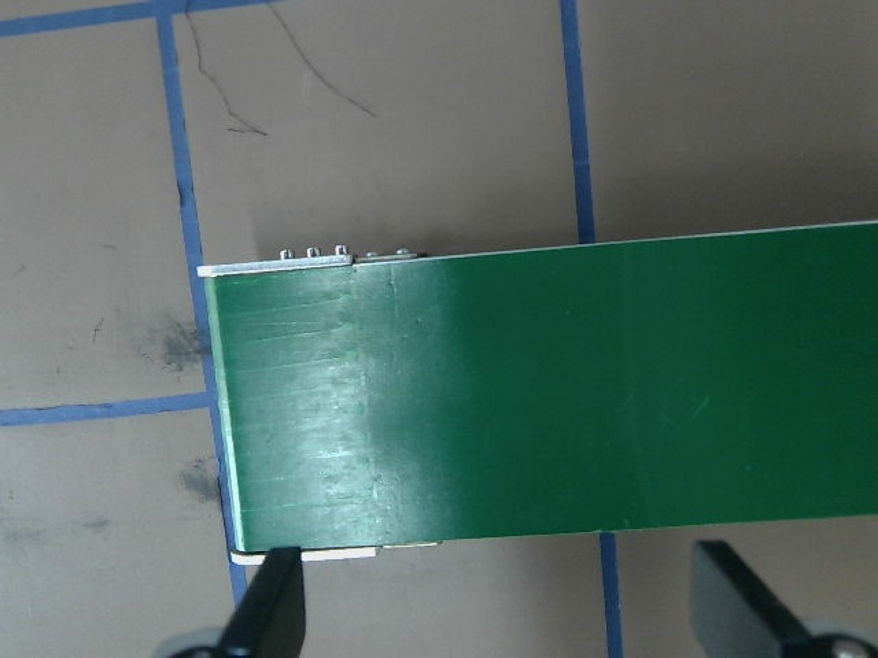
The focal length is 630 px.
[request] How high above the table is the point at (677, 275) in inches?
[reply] Measured up from the table, the point at (677, 275) is at 2.6 inches.
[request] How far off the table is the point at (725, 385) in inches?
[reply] Measured up from the table, the point at (725, 385) is at 2.6 inches.
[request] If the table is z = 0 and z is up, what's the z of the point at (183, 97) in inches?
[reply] Relative to the table, the height of the point at (183, 97) is 0.0 inches.
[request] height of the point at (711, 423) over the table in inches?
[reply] Relative to the table, the height of the point at (711, 423) is 2.6 inches.
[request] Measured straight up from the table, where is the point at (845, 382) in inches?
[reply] Relative to the table, the height of the point at (845, 382) is 2.6 inches.
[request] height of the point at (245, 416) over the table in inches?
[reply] Measured up from the table, the point at (245, 416) is at 2.7 inches.
